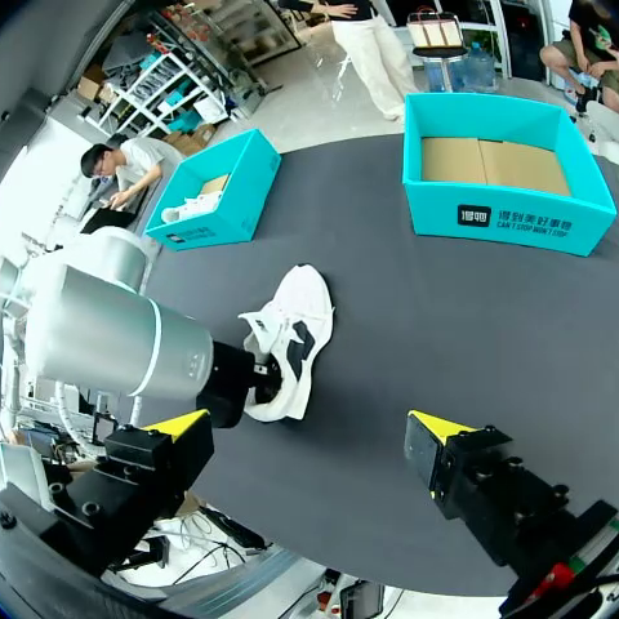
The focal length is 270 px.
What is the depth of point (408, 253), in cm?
46.4
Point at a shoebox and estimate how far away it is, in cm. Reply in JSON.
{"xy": [245, 157], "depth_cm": 58.5}
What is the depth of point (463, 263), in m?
0.412
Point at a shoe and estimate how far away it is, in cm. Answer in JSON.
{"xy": [292, 329], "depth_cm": 44.0}
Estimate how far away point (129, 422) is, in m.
0.722
